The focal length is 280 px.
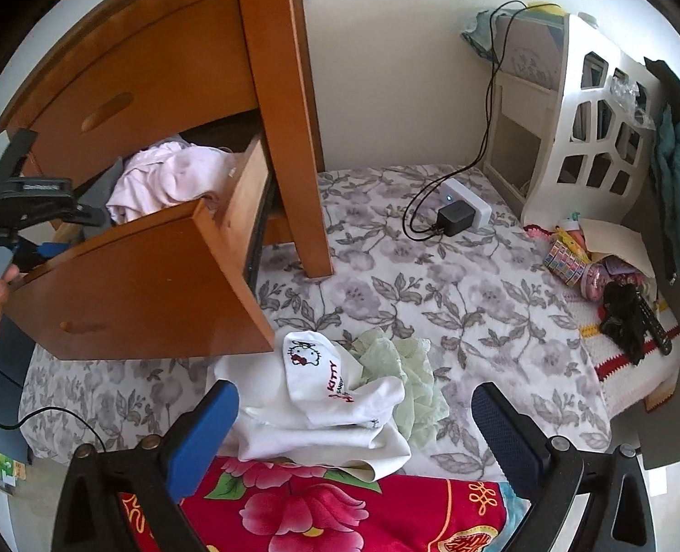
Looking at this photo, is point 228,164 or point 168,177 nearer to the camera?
point 168,177

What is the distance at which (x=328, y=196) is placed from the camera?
1.932 ft

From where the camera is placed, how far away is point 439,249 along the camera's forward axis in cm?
45.7

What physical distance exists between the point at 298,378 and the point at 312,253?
19.7 centimetres

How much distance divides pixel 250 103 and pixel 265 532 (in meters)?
0.381

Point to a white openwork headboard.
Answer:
(589, 130)

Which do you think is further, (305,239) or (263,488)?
(305,239)

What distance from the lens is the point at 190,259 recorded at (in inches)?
5.71

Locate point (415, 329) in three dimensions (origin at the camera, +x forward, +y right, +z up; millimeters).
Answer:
(365, 102, -71)

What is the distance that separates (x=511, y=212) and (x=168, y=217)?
0.609 meters

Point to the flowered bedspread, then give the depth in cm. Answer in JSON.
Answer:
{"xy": [439, 298], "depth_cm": 39.2}

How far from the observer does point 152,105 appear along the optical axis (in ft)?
0.718

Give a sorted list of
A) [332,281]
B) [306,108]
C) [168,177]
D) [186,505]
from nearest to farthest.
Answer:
[186,505] → [168,177] → [306,108] → [332,281]

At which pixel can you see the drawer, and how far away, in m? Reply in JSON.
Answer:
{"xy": [142, 289], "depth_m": 0.160}

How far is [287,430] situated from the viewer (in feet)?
0.731

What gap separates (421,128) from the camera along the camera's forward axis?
0.604m

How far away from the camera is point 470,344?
33.8cm

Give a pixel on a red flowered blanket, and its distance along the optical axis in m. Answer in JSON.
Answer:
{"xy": [325, 517], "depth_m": 0.146}

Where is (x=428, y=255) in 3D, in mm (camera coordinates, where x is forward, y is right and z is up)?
(448, 146, 35)

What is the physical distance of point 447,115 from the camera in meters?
0.572

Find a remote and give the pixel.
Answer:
(653,326)

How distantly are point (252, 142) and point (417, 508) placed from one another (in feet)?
1.253
